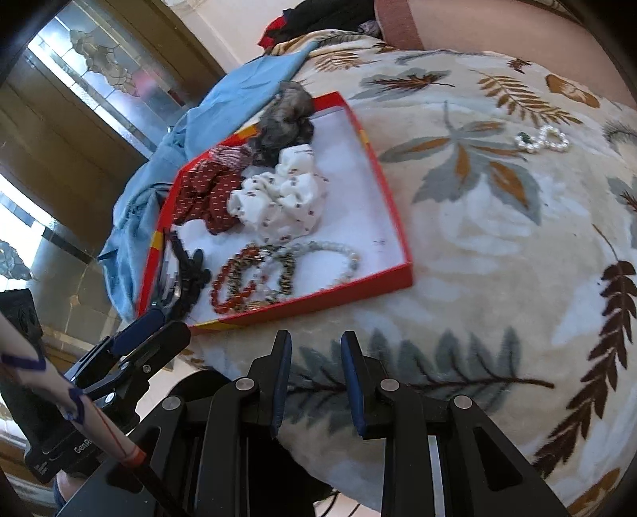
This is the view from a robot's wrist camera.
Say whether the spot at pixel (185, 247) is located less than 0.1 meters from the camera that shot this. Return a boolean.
false

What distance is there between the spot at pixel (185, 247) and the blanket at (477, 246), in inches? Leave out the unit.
11.4

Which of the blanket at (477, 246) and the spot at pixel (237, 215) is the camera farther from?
spot at pixel (237, 215)

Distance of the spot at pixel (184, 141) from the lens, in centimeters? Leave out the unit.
39.2

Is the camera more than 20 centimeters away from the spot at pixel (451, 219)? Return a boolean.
false

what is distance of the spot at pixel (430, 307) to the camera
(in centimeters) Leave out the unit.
13.4

